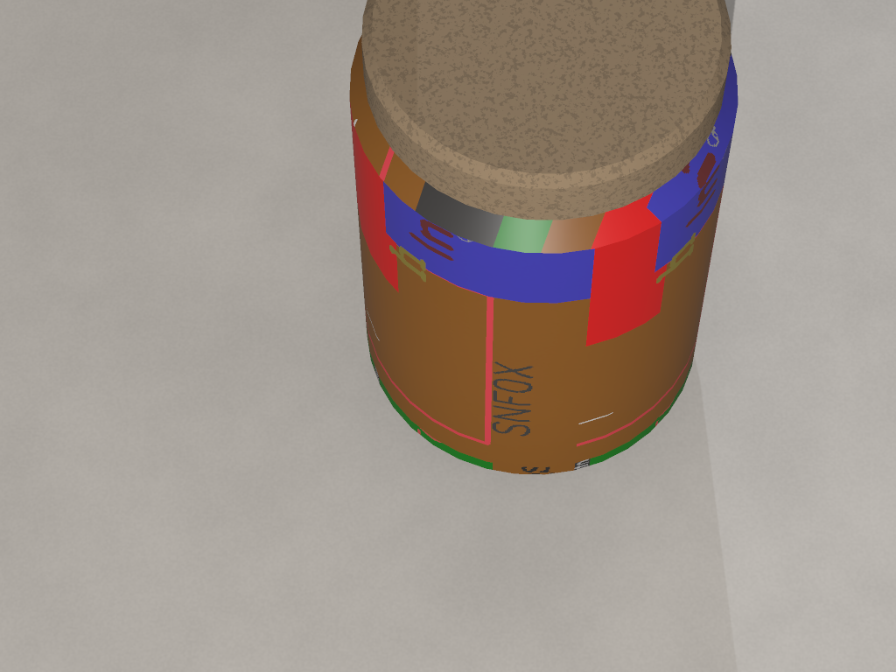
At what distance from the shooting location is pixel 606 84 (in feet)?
1.482

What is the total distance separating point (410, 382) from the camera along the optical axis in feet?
1.735

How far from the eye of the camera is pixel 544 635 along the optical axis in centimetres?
53.1

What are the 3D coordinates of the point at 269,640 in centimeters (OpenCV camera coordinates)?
(-3.9, 6.7, 53.1)

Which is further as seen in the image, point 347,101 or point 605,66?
point 347,101

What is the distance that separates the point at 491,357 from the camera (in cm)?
49.7

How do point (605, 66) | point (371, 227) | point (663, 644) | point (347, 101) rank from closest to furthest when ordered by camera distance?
point (605, 66) < point (371, 227) < point (663, 644) < point (347, 101)

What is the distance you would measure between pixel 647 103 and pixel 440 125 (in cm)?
3.9

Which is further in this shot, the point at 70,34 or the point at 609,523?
the point at 70,34

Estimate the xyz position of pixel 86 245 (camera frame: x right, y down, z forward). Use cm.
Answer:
(-8.7, -2.2, 57.9)

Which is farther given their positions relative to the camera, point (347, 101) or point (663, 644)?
point (347, 101)

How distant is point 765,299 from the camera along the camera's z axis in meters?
0.571

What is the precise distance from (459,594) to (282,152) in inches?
4.88

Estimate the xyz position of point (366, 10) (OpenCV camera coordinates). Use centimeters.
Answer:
(-1.6, -6.2, 46.2)

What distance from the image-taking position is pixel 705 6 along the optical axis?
1.510 feet

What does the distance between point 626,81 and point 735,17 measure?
166mm

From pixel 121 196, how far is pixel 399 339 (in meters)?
0.103

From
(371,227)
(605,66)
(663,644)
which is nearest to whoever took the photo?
(605,66)

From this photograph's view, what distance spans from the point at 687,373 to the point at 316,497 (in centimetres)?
8.9

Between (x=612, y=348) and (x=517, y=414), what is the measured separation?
0.102 ft

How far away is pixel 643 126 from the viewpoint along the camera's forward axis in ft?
1.467

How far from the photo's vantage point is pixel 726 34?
0.458 m

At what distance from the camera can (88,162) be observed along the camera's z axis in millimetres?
591
